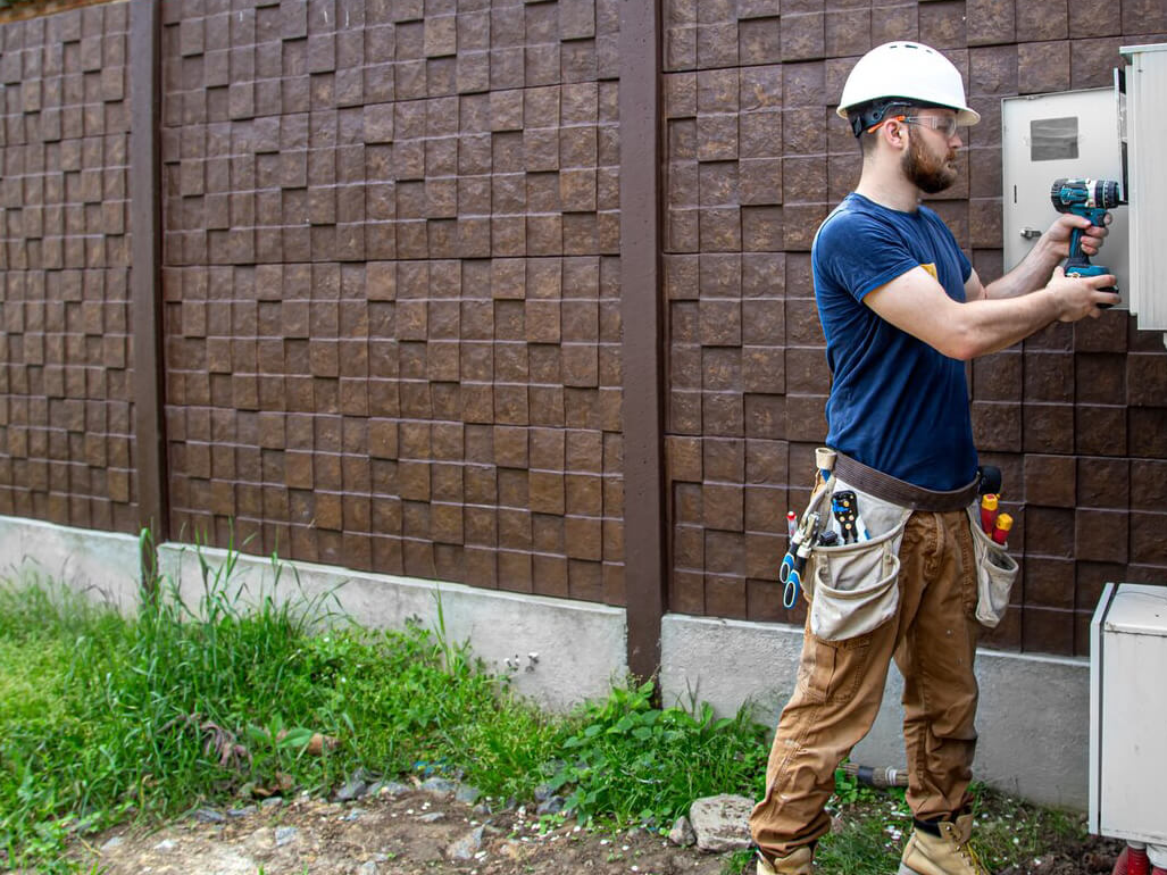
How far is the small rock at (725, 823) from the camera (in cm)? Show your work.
Endpoints: (688, 815), (751, 815)
True size ~ 18.2 cm
Size in pixels = 751 - 688 = 63 px
Focal length ~ 1220 px
Depth = focal length * true size / size in pixels = 1220 * 18.2 / 63 = 352.4 cm
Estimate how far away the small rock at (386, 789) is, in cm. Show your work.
Endpoints: (369, 789), (409, 789)
True size ~ 13.3 cm
Size in pixels = 409 - 369 = 40 px
Depth = focal length * true size / size in pixels = 1220 * 13.3 / 40 = 405.6 cm
